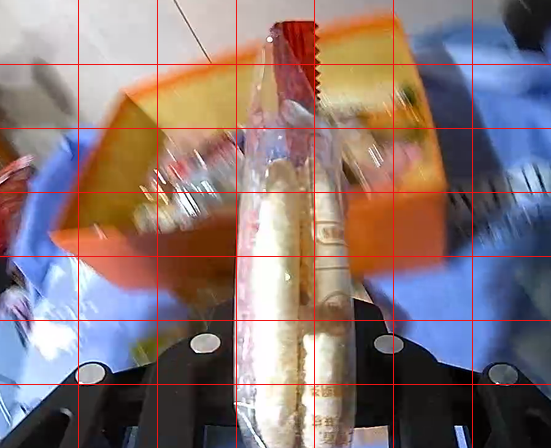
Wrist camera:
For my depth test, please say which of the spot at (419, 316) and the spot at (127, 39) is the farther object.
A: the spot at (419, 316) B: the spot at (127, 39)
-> B
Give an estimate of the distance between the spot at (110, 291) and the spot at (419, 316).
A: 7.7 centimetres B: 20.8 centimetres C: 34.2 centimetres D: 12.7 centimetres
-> C
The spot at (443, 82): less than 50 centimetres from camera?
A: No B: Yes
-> B
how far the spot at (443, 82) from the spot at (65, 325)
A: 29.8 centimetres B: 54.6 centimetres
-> B
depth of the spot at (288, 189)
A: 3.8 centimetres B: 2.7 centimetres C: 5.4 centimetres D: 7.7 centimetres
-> D
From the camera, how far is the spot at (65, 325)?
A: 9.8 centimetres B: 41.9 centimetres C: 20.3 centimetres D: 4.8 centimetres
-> B
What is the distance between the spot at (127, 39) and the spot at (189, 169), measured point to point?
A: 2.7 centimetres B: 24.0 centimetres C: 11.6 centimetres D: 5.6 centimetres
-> B
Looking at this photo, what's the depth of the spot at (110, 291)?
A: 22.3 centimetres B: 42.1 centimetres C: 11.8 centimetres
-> B
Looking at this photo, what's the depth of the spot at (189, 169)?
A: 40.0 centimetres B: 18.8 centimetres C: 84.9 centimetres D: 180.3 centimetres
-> A
